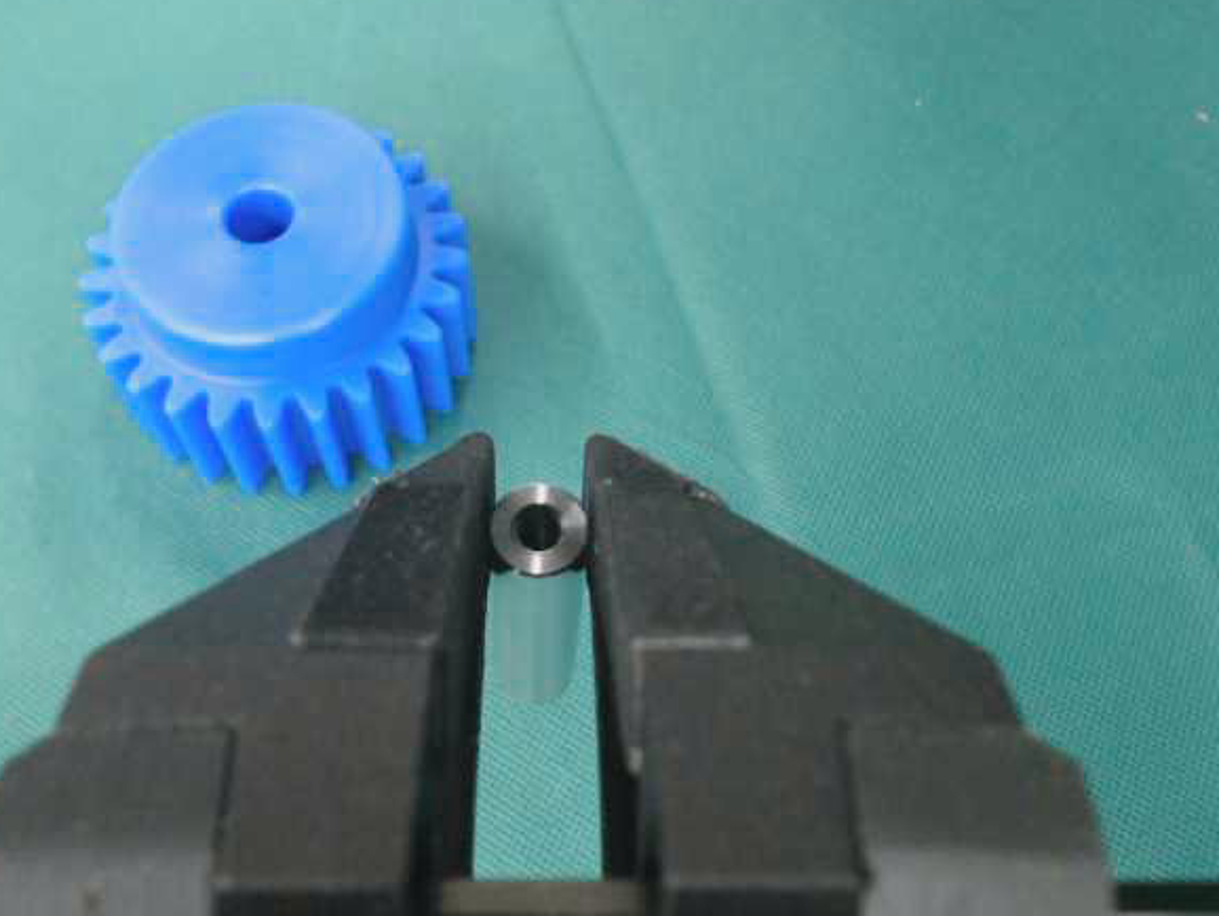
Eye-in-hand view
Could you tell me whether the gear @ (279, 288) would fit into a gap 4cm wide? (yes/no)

no

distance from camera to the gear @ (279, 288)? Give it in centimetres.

25.6

